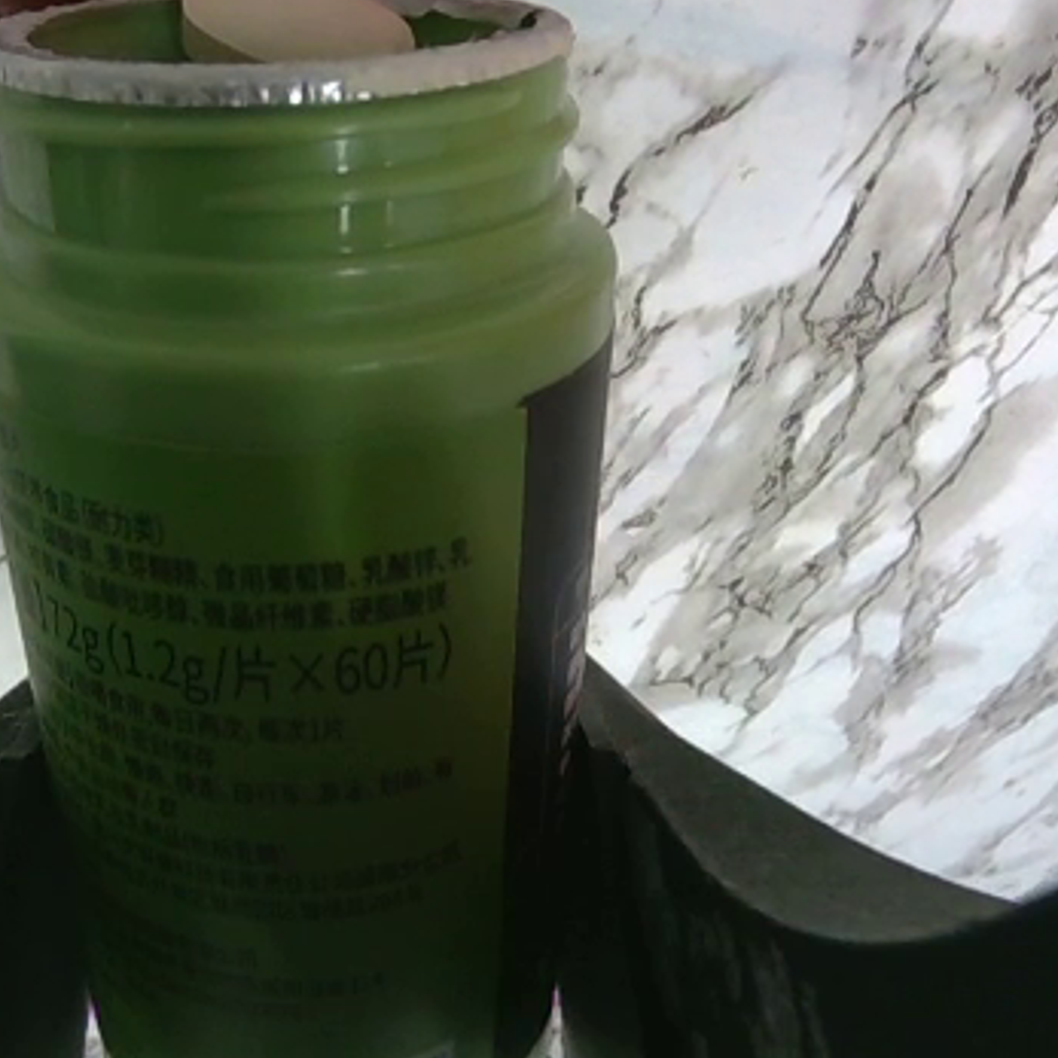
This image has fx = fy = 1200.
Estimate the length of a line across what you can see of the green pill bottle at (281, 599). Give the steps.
Physical size ~ 4.4 cm
Edge pixels: (19, 599), (586, 599)
Size in pixels = 586 - 19 = 567 px
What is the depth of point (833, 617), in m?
0.286
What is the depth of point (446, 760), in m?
0.089
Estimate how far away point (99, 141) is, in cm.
7.0
